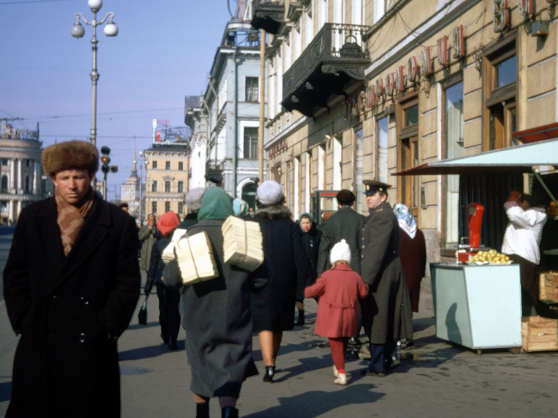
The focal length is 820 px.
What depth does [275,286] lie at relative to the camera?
24.6ft

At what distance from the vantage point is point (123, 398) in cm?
667

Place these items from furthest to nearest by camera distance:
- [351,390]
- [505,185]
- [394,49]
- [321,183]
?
[321,183]
[394,49]
[505,185]
[351,390]

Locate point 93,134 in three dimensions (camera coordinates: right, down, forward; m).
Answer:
(-7.32, -2.94, 32.78)

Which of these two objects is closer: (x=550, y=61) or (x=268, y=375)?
(x=268, y=375)

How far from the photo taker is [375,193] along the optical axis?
8.23 m

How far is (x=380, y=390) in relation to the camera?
22.4ft

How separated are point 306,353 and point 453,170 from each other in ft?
8.89

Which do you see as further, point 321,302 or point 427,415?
point 321,302

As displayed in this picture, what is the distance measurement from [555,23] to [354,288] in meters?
5.46

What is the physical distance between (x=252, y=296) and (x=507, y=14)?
264 inches

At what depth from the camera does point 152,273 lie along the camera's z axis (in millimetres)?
10167

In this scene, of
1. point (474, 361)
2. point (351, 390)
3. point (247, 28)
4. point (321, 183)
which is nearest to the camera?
point (351, 390)

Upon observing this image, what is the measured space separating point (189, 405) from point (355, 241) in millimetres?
2972

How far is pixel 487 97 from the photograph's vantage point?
13036mm

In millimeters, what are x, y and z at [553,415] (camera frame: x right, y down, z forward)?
(1903, 1436, 5647)

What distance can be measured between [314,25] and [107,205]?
24.3 m

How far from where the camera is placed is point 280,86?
35300mm

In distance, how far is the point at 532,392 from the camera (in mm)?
6452

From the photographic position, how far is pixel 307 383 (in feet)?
24.1

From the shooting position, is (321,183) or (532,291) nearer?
(532,291)

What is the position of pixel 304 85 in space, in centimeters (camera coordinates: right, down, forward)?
(70, -348, 2304)

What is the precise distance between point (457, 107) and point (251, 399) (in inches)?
368
